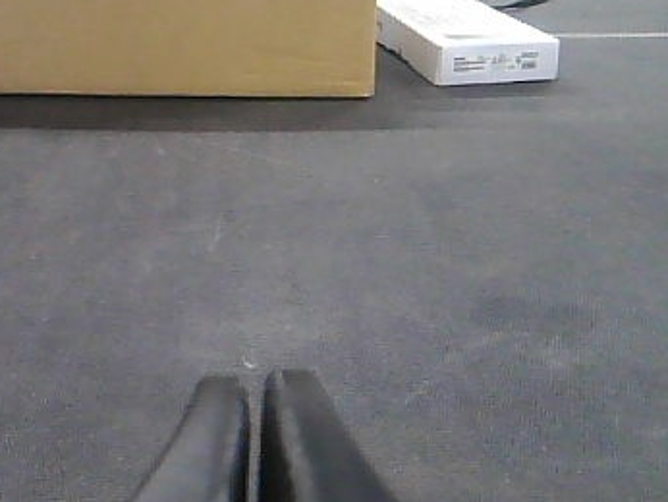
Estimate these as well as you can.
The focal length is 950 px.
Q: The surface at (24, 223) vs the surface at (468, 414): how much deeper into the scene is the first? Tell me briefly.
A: Around 20.9 cm, I think.
